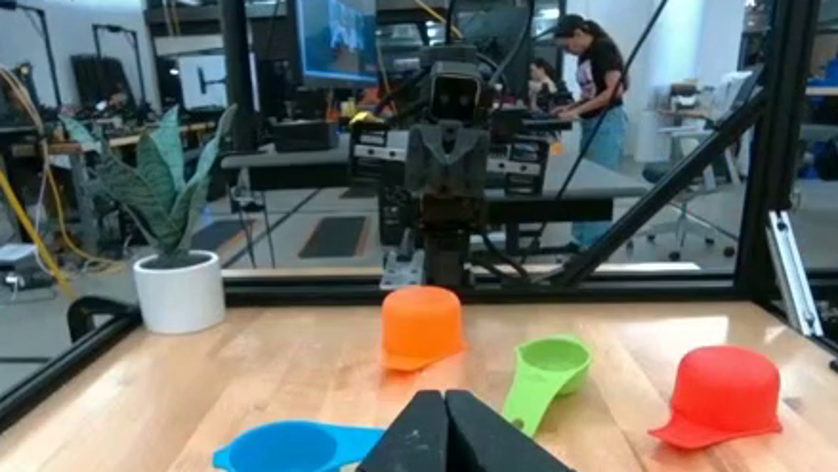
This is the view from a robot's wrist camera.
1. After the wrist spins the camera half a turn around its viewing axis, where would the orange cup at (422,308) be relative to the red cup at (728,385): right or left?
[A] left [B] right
B
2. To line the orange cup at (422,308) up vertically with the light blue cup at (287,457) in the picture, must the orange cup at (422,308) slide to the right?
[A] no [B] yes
A
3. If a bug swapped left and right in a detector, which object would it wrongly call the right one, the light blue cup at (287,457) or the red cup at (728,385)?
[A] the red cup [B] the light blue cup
B
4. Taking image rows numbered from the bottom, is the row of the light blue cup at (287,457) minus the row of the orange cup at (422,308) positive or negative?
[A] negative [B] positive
A
